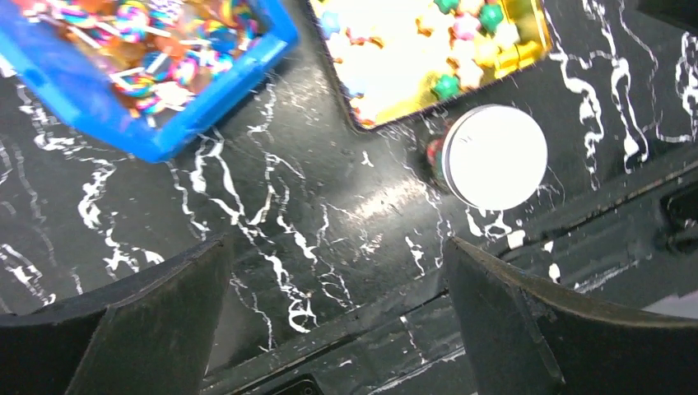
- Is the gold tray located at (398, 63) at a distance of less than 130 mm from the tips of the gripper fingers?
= no
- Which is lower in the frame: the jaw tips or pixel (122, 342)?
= pixel (122, 342)
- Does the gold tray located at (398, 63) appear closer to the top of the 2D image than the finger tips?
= yes
